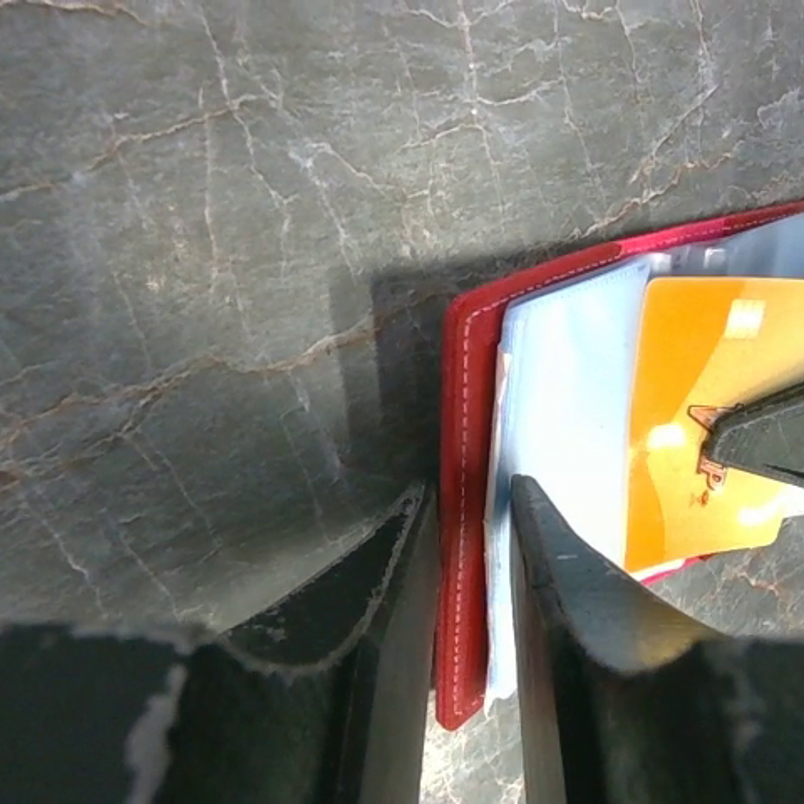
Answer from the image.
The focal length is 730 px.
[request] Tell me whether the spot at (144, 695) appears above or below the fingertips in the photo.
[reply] below
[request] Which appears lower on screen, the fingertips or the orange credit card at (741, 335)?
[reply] the fingertips
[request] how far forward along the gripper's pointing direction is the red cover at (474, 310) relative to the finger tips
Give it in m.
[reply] 0.021
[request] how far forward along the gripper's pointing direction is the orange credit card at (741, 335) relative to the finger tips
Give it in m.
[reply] 0.044
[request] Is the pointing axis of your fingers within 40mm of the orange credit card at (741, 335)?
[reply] no
